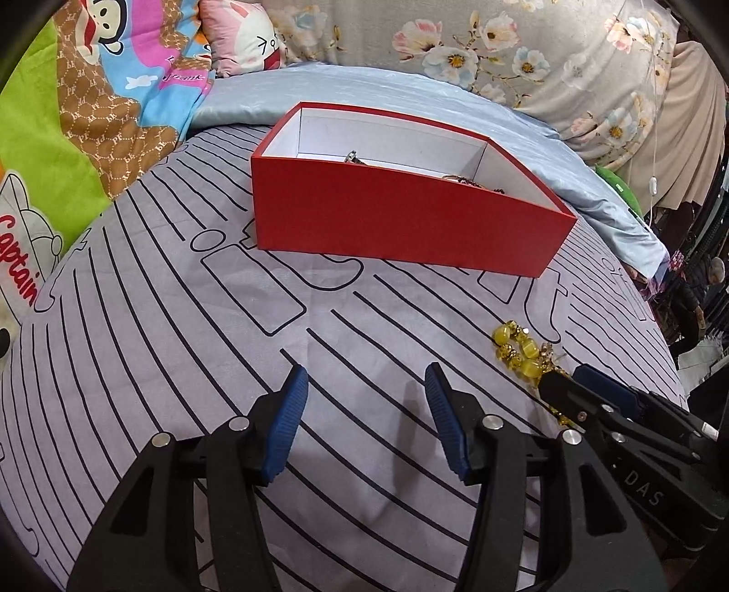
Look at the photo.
The estimated depth of the surface at 353,342 from the camera is 5.6 in.
Straight-line distance, the red box at 401,219 to the surface at 361,85: 25.3 in.
Comparing how far the red box at 401,219 and the surface at 471,160 are from the camera, the farther is the surface at 471,160.
The estimated distance from the surface at 471,160 to the surface at 227,113 is 13.8 in.
